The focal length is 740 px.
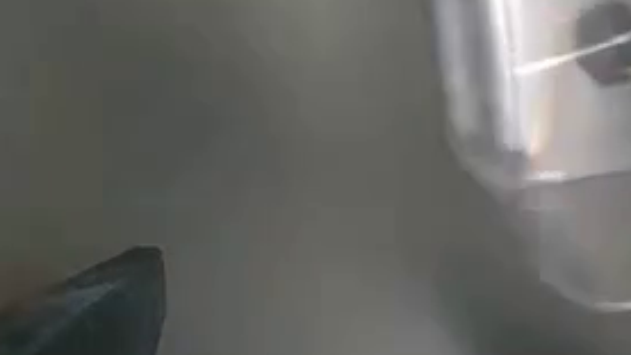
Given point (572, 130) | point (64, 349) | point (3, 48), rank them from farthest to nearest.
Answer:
point (572, 130) > point (3, 48) > point (64, 349)

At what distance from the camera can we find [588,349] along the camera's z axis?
32.0 centimetres

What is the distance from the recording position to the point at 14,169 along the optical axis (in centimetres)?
27.9

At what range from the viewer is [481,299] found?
1.016 ft

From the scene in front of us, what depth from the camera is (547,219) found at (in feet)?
1.006

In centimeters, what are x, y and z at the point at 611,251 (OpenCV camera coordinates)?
(12.8, 3.2, 31.2)

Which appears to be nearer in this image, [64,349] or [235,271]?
[64,349]

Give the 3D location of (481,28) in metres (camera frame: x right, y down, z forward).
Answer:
(0.066, -0.059, 0.288)

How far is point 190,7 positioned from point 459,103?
0.362ft

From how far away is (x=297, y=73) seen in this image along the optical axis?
283 millimetres

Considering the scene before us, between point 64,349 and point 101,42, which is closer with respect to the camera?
point 64,349

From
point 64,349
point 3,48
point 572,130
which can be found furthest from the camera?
point 572,130

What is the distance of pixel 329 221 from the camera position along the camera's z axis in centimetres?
29.6

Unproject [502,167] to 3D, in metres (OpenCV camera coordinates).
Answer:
(0.077, -0.004, 0.300)

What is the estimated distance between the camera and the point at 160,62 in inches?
10.90

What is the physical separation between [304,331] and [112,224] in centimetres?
8.7

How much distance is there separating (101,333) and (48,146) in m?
0.206

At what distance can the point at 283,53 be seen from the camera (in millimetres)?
281

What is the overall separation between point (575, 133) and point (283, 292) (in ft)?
0.448

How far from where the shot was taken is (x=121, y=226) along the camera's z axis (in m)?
0.287

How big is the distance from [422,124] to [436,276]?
0.210ft

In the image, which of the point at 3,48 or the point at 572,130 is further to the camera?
the point at 572,130

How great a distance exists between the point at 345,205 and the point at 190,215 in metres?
0.060
